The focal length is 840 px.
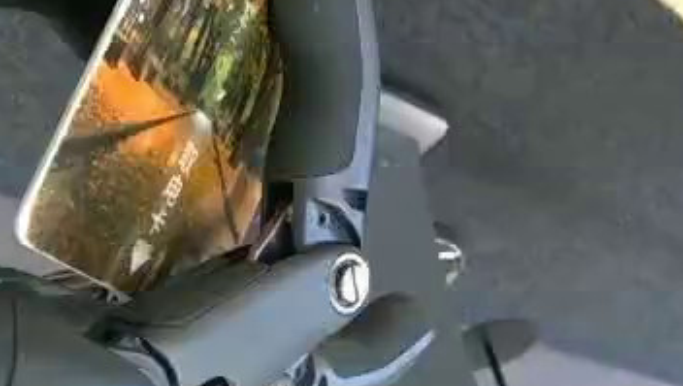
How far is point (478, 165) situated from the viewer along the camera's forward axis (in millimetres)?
1773

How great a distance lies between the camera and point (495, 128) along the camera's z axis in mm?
1687

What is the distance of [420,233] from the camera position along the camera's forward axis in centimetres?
143.9

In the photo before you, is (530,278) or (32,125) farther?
(530,278)

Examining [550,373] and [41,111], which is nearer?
[41,111]

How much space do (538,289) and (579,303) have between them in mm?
198

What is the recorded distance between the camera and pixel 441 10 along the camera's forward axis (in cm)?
138.5

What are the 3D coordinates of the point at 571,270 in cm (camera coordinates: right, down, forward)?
(58.5, 19.4, 225.7)

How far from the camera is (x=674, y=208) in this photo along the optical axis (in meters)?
2.122

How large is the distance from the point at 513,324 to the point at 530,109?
946 mm

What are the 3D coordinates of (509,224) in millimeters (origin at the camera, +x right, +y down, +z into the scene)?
(380, 67, 1993)

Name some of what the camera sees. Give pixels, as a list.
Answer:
- card (202, 6)

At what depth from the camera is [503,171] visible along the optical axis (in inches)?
71.29

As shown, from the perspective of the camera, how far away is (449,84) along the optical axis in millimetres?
1544

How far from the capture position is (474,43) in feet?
4.813

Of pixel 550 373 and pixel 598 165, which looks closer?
pixel 598 165

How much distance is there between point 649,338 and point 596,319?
328 millimetres

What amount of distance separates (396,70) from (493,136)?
12.51 inches
